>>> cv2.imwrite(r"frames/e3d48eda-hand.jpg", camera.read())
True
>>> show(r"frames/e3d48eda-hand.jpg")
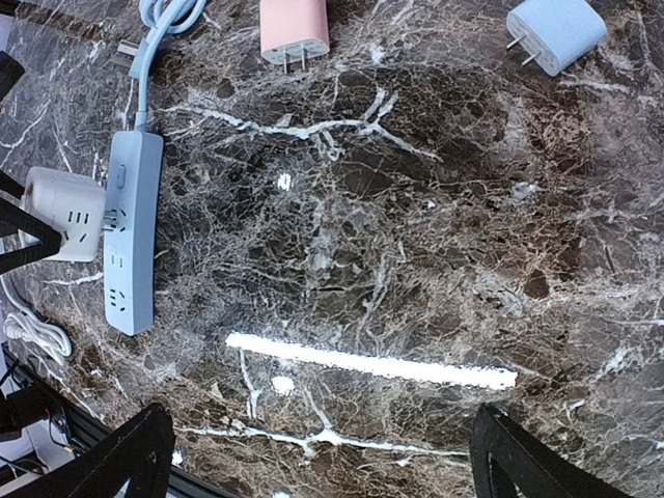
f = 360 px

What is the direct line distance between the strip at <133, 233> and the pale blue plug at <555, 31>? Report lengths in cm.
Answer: approximately 31.7 centimetres
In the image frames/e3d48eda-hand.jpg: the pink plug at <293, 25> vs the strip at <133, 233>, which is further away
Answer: the strip
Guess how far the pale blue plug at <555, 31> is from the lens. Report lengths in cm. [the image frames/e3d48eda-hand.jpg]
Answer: approximately 13.4 centimetres
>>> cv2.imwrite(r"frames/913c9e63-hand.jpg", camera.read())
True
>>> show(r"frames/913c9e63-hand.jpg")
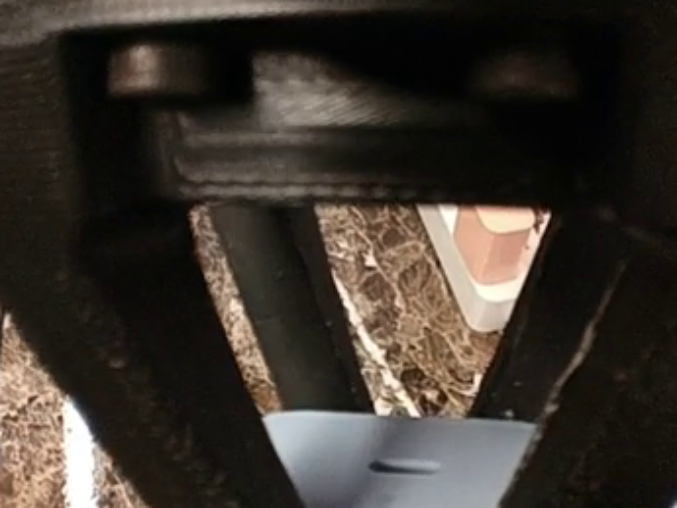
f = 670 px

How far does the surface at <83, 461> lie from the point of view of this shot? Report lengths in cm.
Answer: approximately 31.1 centimetres
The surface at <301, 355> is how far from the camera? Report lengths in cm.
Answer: approximately 8.9 centimetres
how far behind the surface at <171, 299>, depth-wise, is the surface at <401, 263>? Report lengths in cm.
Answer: approximately 34.2 centimetres
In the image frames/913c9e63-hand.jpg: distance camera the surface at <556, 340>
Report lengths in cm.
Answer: approximately 9.4 centimetres
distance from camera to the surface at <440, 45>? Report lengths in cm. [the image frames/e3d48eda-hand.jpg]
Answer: approximately 18.2 centimetres
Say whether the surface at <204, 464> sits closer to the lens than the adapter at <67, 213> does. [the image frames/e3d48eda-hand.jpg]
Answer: no
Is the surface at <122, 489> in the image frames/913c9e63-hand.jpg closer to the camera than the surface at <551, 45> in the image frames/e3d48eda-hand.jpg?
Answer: no
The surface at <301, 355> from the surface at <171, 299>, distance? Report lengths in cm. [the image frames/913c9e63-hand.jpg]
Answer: approximately 4.3 centimetres
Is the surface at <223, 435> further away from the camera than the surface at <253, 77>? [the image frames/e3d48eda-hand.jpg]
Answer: yes
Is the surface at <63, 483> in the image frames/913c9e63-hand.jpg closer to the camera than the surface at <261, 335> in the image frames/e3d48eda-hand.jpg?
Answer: no
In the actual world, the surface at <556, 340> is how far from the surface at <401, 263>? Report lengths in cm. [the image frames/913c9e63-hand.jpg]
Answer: approximately 29.5 centimetres
